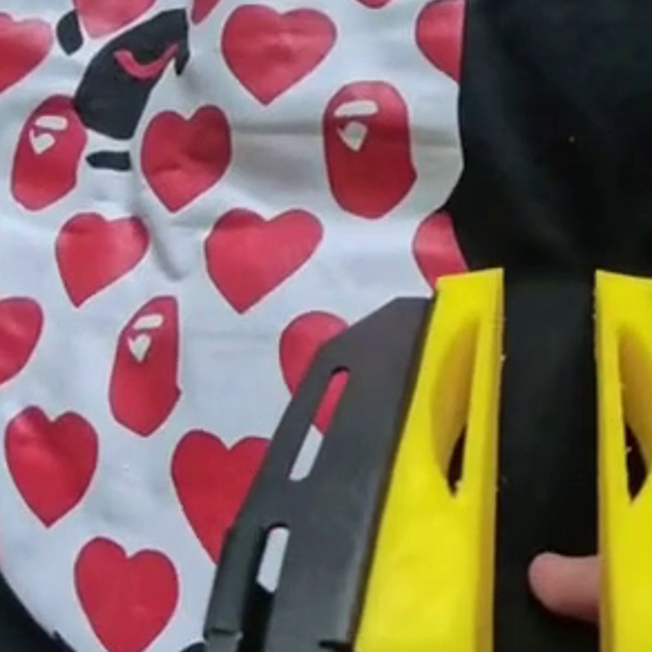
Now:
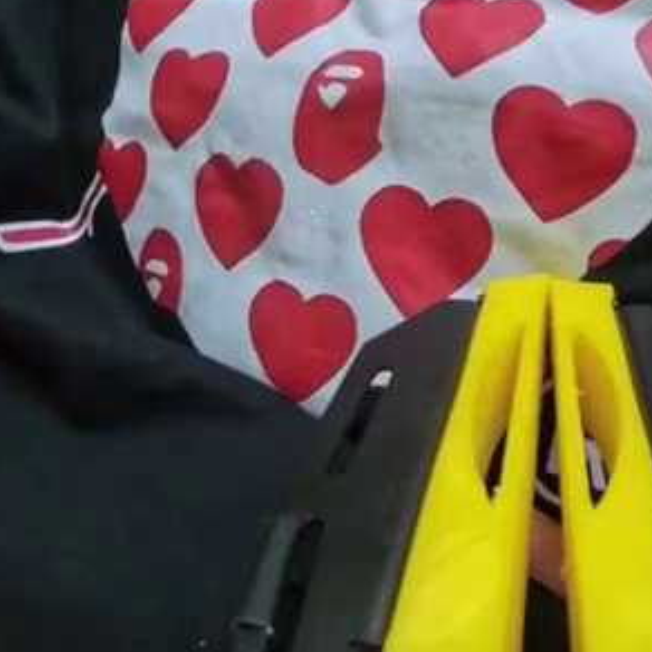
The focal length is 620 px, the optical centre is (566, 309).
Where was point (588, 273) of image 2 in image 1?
hidden
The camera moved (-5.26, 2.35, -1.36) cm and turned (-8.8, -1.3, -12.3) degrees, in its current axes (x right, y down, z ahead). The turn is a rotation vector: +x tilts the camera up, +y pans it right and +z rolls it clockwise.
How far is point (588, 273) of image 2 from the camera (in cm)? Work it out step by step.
Match in image 1: hidden, so can't triangulate
Estimated depth ≈ 16.4 cm
